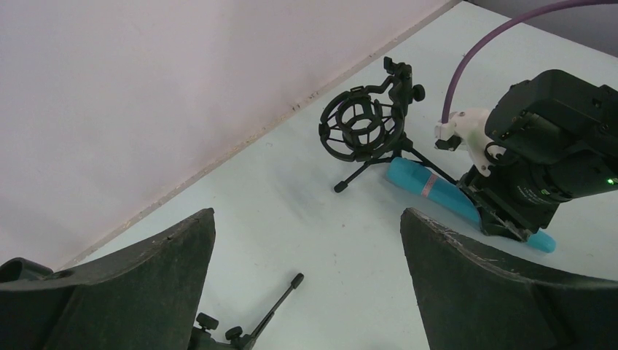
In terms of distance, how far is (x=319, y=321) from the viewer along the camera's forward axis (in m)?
0.415

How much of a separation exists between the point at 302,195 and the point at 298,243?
82 millimetres

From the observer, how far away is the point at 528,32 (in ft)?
2.073

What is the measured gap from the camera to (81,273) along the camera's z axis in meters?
0.074

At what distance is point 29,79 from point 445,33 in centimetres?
72.3

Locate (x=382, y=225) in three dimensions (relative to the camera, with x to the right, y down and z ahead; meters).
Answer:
(0.107, 0.075, 0.471)

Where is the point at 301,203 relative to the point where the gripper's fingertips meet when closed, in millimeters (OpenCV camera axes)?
(-15, 28, 366)

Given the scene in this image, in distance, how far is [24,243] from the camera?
19.04 inches

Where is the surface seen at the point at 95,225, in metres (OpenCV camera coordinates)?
(-0.376, 0.087, 0.540)

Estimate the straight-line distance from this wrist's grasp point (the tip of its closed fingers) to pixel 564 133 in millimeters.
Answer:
224

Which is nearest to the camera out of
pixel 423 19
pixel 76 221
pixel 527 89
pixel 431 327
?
pixel 431 327

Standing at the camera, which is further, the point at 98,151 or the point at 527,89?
the point at 98,151

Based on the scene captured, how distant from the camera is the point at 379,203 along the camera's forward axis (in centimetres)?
49.0

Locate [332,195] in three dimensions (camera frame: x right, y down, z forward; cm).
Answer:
(3.5, 3.3, 51.3)

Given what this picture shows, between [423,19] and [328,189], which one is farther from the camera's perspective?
[423,19]

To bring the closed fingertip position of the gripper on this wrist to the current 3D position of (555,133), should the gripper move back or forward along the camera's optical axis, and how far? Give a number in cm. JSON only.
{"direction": "forward", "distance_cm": 9.5}

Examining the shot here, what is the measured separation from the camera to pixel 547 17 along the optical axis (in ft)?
2.162

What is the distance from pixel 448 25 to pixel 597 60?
10.98 inches

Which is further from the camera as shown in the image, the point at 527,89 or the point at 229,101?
the point at 229,101

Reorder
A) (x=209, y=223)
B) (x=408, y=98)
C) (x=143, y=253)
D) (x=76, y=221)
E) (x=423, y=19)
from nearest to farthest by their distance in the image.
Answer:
(x=143, y=253)
(x=209, y=223)
(x=408, y=98)
(x=76, y=221)
(x=423, y=19)

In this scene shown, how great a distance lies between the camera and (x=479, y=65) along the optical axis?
60.9cm

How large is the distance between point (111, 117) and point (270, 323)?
0.366 m

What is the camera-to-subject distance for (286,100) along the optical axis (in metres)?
0.630

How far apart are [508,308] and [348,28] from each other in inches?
24.76

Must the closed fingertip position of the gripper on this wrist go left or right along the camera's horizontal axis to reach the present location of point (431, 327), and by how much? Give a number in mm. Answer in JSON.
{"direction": "right", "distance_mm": 45}

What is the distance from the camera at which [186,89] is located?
486mm

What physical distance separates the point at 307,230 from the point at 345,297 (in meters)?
0.114
